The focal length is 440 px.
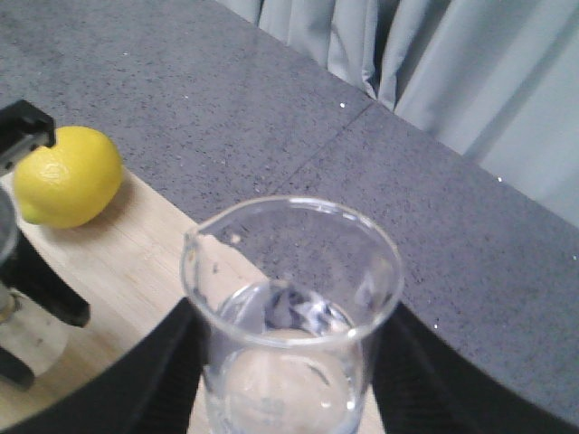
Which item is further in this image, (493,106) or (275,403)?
(493,106)

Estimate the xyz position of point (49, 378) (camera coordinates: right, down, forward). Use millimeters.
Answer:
(-147, 103, 270)

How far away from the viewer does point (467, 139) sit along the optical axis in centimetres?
56.3

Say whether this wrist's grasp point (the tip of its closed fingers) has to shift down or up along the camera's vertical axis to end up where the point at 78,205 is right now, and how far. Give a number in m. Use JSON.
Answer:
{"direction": "up", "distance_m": 0.033}

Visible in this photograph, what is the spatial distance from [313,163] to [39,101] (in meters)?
0.277

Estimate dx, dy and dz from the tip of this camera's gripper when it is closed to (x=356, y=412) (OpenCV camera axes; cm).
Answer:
(1.7, 2.6, 0.7)

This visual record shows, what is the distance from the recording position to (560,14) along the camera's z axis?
450mm

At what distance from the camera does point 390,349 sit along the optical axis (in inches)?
3.88

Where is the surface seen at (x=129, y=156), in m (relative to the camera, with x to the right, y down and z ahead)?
(-0.153, -0.048, 0.417)

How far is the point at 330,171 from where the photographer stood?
481mm

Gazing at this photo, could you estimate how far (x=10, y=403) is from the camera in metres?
0.257

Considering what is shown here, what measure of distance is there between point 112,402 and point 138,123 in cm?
41.5

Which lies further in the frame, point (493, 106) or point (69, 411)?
point (493, 106)

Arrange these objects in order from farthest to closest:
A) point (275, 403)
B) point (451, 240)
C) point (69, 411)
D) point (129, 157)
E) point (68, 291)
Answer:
point (451, 240), point (129, 157), point (68, 291), point (275, 403), point (69, 411)

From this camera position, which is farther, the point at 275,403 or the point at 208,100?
the point at 208,100

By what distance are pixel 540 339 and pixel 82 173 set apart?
1.346ft

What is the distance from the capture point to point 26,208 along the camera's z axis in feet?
0.966

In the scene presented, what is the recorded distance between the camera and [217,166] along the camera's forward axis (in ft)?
1.442

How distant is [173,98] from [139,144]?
0.270 feet

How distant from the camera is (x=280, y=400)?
0.115 m

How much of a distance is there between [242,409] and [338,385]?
0.026 meters

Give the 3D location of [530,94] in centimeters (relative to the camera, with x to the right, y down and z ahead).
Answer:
(27.1, -12.9, 51.0)

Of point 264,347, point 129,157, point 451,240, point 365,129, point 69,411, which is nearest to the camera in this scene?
point 69,411

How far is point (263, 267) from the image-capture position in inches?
4.92

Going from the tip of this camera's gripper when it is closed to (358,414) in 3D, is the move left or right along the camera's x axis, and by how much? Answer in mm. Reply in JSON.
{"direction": "right", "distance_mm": 18}

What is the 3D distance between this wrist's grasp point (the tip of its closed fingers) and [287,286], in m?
0.024

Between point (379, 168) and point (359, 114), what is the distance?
0.093m
